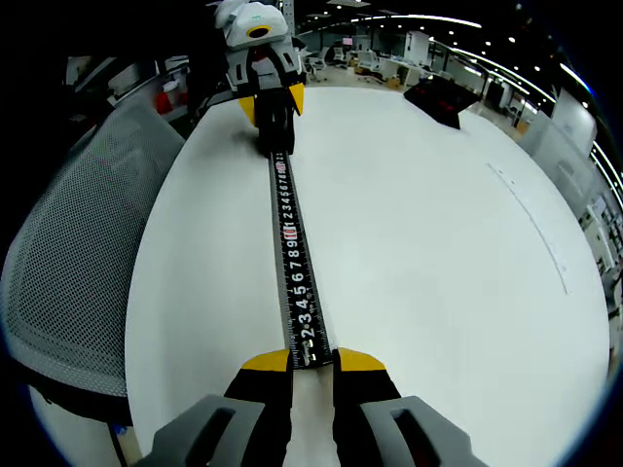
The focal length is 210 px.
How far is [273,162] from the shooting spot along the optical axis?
23.4cm

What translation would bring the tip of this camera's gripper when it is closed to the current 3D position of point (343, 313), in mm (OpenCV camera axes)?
(16, -15, 13)

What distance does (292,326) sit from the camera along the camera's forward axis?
0.127m

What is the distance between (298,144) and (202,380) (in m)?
0.290

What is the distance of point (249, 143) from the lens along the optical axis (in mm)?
276

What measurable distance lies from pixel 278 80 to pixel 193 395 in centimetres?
36.0

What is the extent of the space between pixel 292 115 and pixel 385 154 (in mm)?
139

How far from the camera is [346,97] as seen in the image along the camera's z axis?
0.415 m

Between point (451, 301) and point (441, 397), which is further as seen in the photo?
point (451, 301)

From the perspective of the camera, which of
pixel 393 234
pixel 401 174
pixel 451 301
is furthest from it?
pixel 401 174

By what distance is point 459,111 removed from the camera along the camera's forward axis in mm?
328

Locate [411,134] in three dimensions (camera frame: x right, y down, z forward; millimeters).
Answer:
(167, -195, 290)

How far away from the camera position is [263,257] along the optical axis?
0.165 metres

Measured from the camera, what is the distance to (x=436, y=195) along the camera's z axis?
0.203 meters

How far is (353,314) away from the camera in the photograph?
13.8cm

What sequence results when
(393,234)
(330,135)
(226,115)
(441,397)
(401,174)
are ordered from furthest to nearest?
(226,115)
(330,135)
(401,174)
(393,234)
(441,397)

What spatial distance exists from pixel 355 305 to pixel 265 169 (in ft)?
0.617

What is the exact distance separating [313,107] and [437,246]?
0.374 m

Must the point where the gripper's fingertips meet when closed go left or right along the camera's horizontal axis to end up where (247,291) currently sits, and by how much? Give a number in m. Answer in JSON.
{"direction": "left", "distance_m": 0.055}

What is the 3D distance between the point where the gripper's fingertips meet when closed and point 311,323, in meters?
0.013

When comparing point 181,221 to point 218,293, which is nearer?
point 218,293

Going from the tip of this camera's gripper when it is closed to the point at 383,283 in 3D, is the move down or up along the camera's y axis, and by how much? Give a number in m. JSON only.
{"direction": "up", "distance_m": 0.034}

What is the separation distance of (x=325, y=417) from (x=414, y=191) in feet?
0.747

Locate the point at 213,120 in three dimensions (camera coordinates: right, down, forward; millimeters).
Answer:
(-232, -292, 367)

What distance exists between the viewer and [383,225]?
0.586 feet

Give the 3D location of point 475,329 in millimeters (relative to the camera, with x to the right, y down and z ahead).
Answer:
(134, 69, 123)

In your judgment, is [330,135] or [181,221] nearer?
[181,221]
